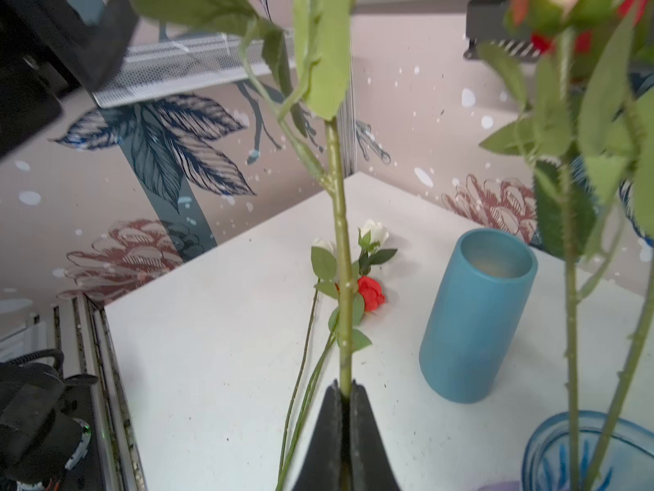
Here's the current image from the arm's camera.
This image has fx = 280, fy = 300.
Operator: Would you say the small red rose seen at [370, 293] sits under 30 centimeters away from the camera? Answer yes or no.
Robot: No.
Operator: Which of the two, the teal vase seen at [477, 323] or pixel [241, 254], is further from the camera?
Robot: Pixel [241, 254].
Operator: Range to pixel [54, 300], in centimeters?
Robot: 58.5 centimeters.
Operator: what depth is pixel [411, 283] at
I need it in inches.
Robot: 20.4 inches.
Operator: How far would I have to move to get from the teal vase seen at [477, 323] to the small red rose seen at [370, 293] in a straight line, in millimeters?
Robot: 206 millimeters.
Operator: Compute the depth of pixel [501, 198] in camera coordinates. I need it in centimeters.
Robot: 57.5 centimeters.
